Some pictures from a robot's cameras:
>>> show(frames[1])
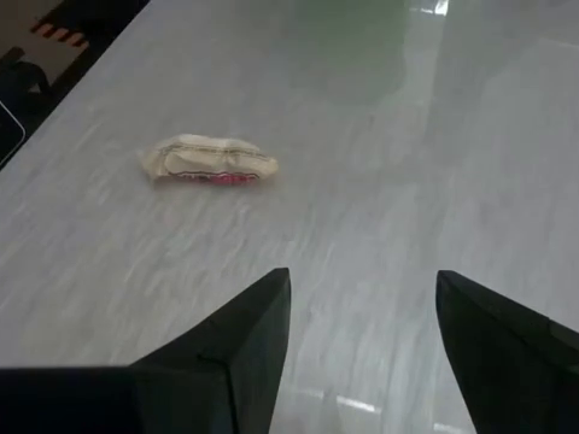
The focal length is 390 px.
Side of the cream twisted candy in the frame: left.
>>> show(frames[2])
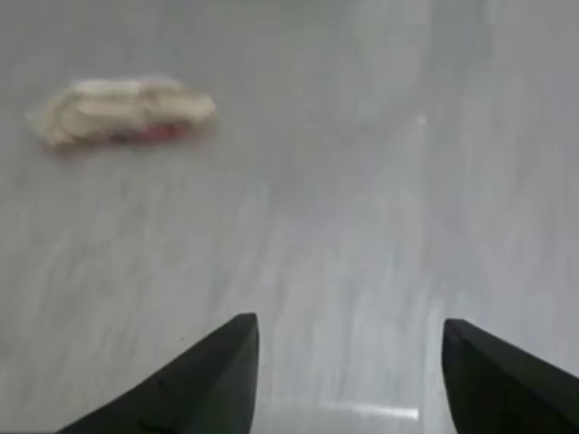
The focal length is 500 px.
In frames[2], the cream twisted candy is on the left.
